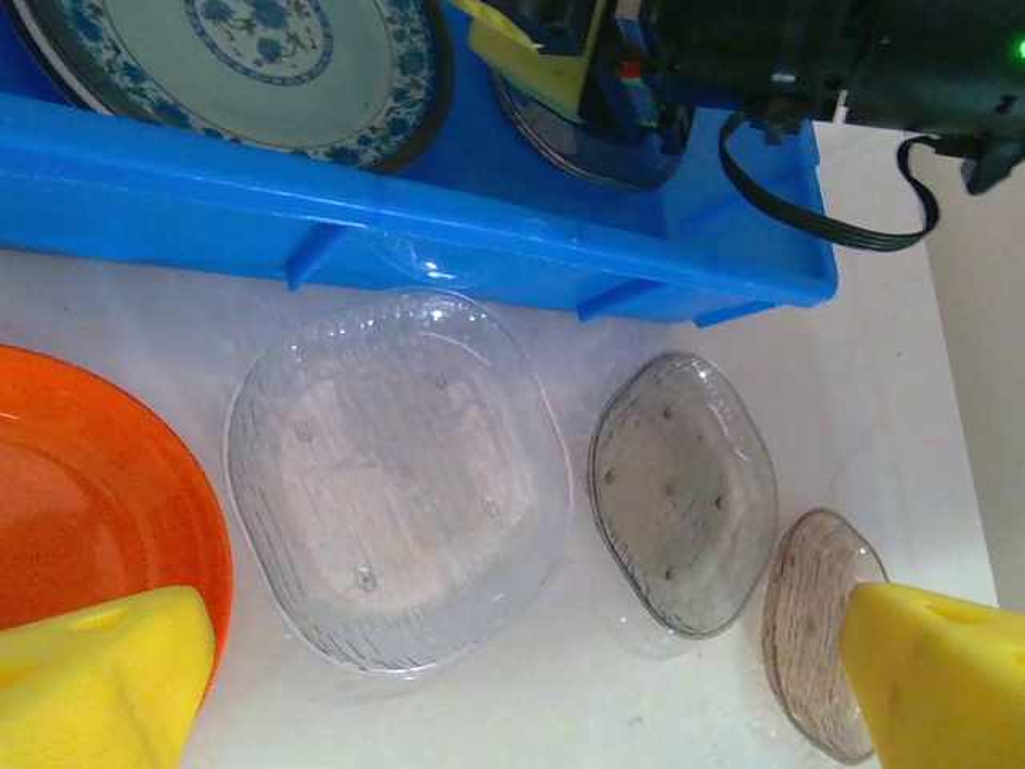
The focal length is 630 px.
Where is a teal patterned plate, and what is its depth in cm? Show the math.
Pixel: (337, 80)
Edges: (61, 86), (450, 86)
Span in the image = 450 - 61 = 389 px
Actual span ≈ 14.3 cm
Depth = focal length × actual span / span in the image = 630 × 14.3 / 389 = 23.2 cm
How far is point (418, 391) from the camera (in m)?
0.277
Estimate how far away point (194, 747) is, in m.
0.203
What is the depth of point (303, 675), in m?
0.226
